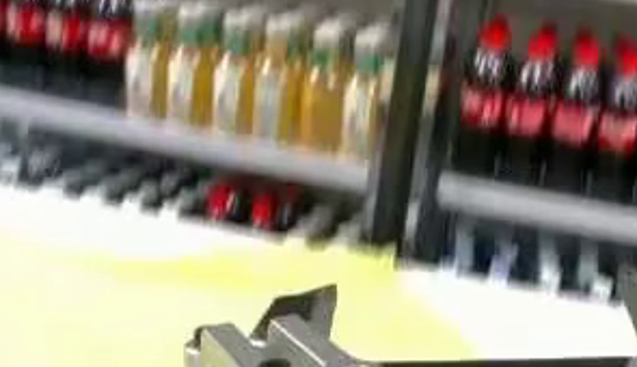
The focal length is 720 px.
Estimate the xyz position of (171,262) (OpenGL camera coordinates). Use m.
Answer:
(-0.081, -0.044, -0.437)

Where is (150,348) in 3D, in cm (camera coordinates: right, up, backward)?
(-7.7, -7.8, -36.8)

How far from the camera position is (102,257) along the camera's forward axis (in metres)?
0.437

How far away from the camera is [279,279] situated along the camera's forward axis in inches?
16.66

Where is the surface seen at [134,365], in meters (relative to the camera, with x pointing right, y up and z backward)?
(-0.081, -0.083, -0.357)

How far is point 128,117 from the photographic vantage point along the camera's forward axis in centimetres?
86.7

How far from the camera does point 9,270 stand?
426 millimetres

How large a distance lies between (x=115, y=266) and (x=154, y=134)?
1.451 feet

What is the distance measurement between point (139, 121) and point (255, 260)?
0.464 metres

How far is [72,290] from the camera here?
41.0cm

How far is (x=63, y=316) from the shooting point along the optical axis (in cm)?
39.1

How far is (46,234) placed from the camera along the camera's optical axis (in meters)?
0.464

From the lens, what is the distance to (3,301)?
1.320 ft

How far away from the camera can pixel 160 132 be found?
0.852m
